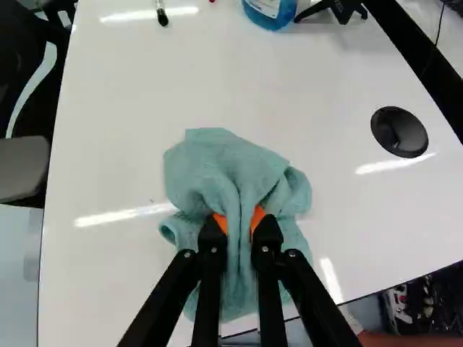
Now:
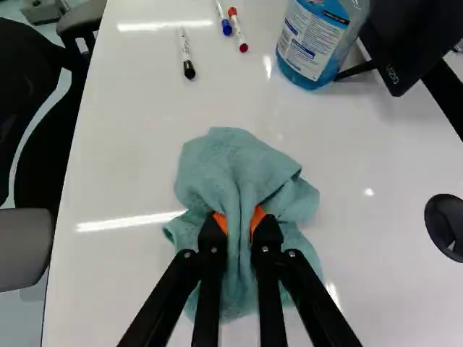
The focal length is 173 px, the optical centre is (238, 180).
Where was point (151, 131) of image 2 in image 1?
[130, 69]
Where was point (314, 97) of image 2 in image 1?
[277, 38]
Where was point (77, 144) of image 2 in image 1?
[66, 84]
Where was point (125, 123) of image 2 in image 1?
[107, 65]
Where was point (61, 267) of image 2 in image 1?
[59, 176]
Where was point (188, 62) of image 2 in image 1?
[161, 10]
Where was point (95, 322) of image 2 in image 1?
[90, 212]
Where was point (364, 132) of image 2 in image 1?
[321, 62]
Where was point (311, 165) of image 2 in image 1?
[272, 88]
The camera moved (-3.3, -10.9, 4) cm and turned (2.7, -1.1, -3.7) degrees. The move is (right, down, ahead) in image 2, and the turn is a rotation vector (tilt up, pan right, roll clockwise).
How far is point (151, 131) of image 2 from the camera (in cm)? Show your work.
Same point in image 1: (130, 69)
Lens distortion: small
Corrected for the turn = (130, 69) rotated by (-2.7, 1.1, 3.7) degrees = (144, 75)
Disparity in y = 75 - 131 = -56 px
Pixels from centre = 75 - 180 = -105 px
Depth = (focal length * move down - pixels from centre * move ahead) / disparity = (173 * (-10.9) - (-105) * 4) / (-56) = (-1885.7 - (-420)) / (-56) = -1465.7 / (-56) = 26.2 cm
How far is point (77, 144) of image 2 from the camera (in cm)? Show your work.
Same point in image 1: (66, 84)
Lens distortion: too large to triangulate
Depth ~ 24.6 cm
